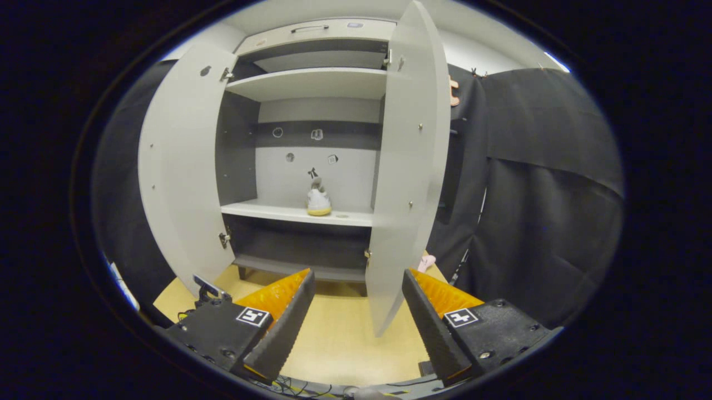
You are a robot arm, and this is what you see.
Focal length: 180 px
**Question:** Report the depth value at the surface at (453, 264). No need to be exact. Say it as you would aloud.
**Answer:** one hundred sixteen centimetres

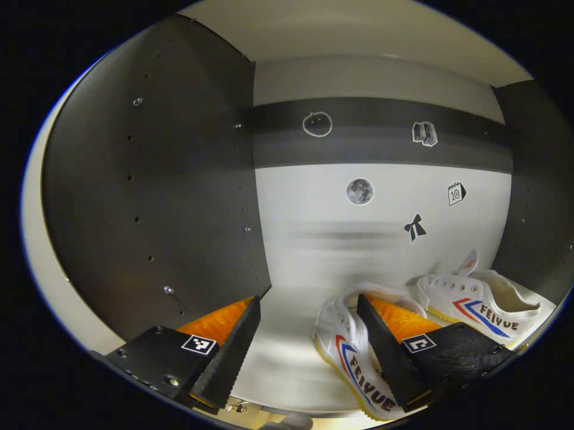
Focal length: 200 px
**Question:** Report the depth value at the surface at (244, 322). No need to be exact. Say it as you would aloud.
**Answer:** ten centimetres

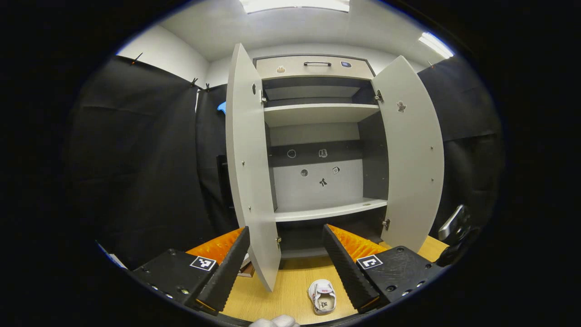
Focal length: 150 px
**Question:** Report the depth value at the surface at (338, 63). No need to be exact. Say it as you would aloud.
**Answer:** forty-five centimetres

